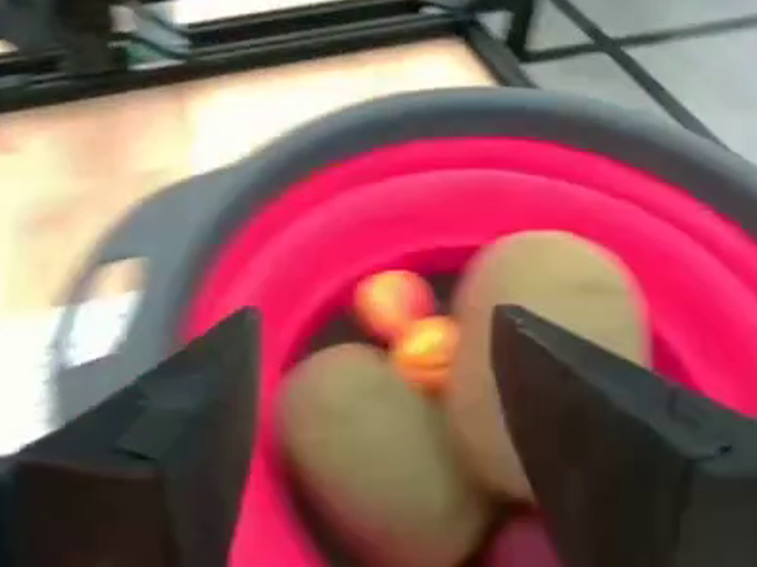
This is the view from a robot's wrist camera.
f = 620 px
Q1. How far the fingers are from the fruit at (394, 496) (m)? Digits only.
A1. 0.077

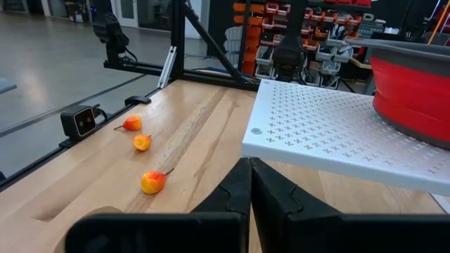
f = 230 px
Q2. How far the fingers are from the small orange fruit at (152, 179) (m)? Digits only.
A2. 0.227

